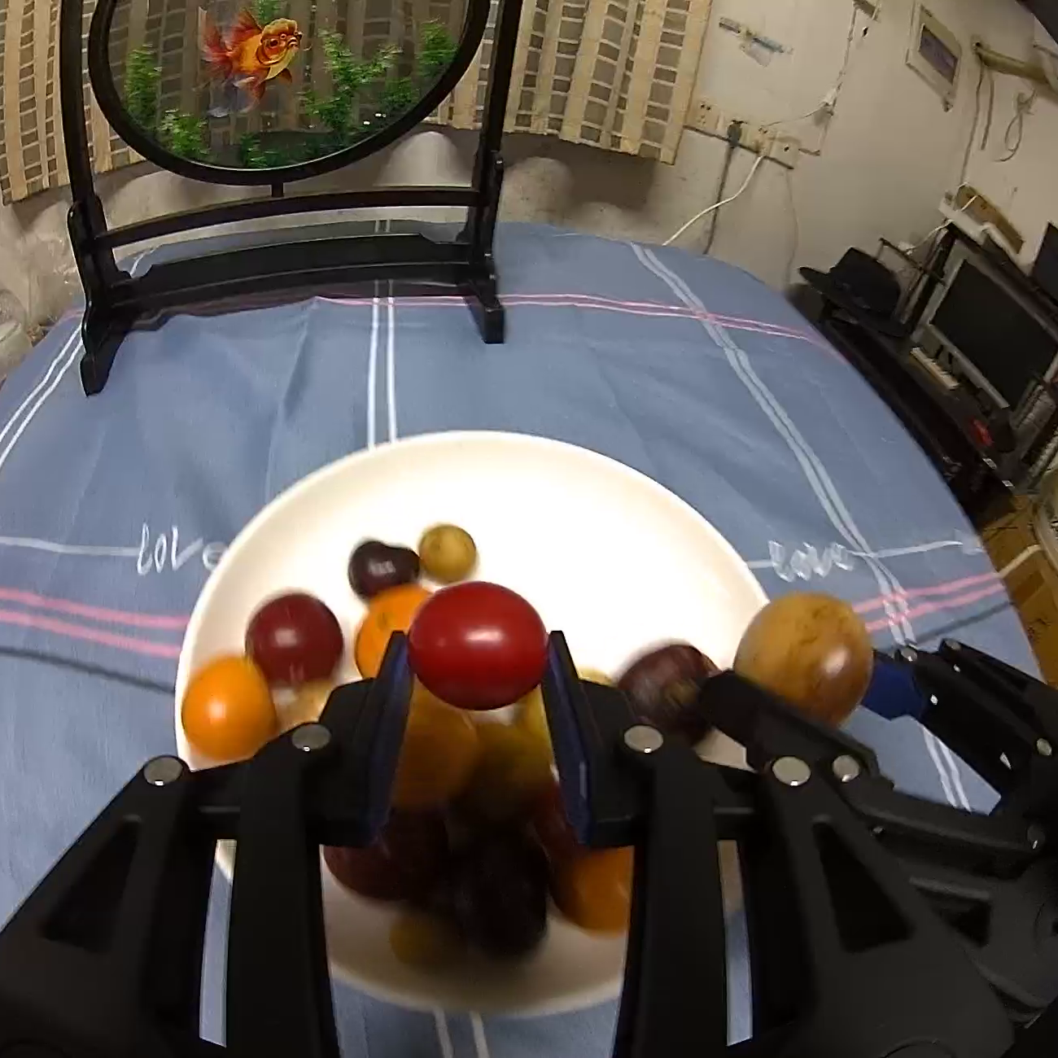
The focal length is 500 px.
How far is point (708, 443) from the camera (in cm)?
32.1
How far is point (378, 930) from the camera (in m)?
0.127
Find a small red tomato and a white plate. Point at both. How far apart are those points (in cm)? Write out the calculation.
Small red tomato: at (476, 644), depth ~ 10.3 cm
White plate: at (617, 563), depth ~ 24.3 cm
Difference across the image ~ 7.1 cm
Depth difference = 24.3 - 10.3 = 14.0 cm
Straight-line distance = sqrt(difference across the image**2 + depth difference**2) = sqrt(7.1**2 + 14.0**2) = 15.7 cm
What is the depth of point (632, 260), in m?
0.502
